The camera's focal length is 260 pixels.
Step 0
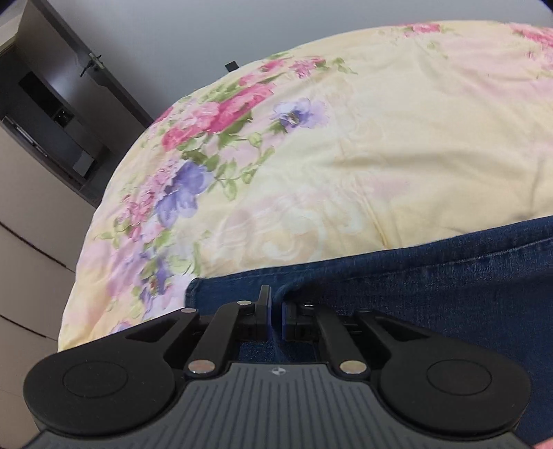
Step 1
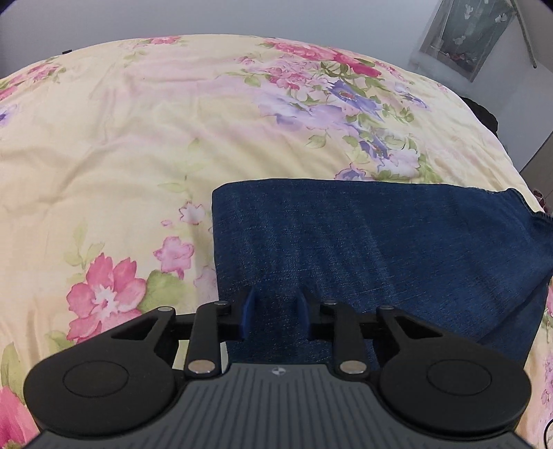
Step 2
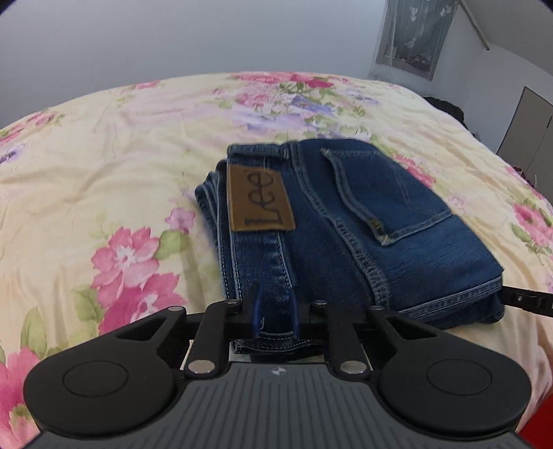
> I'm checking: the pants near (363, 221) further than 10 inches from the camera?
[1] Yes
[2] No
[2] No
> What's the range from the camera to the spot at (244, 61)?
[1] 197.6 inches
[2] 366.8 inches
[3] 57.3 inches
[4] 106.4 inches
[3] 57.3 inches
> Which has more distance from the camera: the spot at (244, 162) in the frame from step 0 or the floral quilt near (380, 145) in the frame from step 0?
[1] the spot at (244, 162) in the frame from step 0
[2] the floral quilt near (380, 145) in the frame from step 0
[1] the spot at (244, 162) in the frame from step 0
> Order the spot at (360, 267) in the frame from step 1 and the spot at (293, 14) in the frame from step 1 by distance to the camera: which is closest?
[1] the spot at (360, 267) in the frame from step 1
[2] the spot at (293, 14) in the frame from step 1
[1] the spot at (360, 267) in the frame from step 1
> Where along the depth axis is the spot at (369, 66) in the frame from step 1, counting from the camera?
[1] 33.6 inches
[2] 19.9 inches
[2] 19.9 inches
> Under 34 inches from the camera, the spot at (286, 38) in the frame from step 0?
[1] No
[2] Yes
[1] No
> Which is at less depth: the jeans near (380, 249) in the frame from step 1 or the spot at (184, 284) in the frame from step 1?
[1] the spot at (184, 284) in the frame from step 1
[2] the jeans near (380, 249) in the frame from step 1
[1] the spot at (184, 284) in the frame from step 1
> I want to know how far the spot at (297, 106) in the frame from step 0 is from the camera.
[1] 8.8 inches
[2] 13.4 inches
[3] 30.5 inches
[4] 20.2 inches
[2] 13.4 inches
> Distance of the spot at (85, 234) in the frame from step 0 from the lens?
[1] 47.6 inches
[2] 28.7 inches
[1] 47.6 inches
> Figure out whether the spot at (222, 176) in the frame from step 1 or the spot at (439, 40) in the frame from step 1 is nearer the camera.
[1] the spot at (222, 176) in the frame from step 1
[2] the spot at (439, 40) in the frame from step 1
[1] the spot at (222, 176) in the frame from step 1
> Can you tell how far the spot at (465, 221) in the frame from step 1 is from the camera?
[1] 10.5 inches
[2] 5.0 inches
[1] 10.5 inches
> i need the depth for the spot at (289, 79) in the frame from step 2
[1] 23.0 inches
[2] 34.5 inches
[1] 23.0 inches
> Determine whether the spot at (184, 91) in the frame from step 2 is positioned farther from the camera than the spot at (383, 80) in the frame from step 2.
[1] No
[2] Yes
[1] No
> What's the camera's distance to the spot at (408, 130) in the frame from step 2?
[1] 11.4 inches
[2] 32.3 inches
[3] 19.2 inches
[3] 19.2 inches
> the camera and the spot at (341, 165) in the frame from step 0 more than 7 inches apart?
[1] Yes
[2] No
[1] Yes
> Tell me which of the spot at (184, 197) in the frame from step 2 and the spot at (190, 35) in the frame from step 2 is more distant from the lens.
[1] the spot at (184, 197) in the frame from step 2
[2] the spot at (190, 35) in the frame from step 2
[2] the spot at (190, 35) in the frame from step 2
